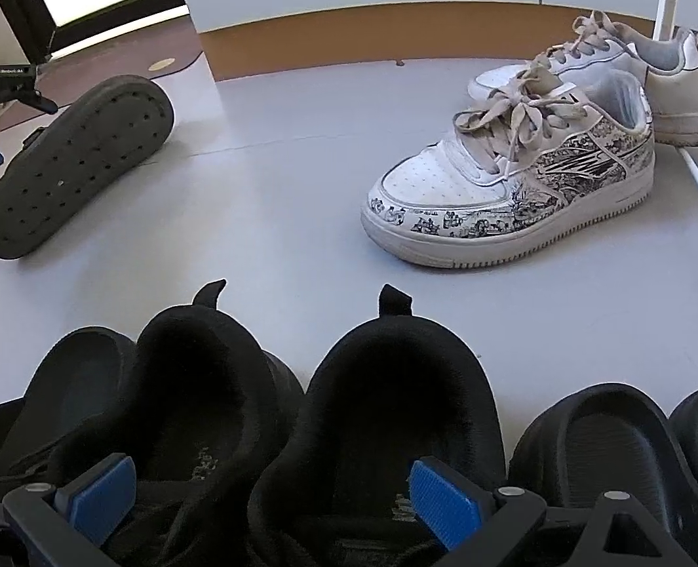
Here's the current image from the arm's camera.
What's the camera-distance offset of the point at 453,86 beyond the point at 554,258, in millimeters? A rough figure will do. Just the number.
215
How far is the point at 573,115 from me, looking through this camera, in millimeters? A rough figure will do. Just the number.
314
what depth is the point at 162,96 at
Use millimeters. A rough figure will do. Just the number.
538
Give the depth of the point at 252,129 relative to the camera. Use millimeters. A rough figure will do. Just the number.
548
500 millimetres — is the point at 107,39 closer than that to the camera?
No.
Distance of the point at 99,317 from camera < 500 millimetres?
Yes.
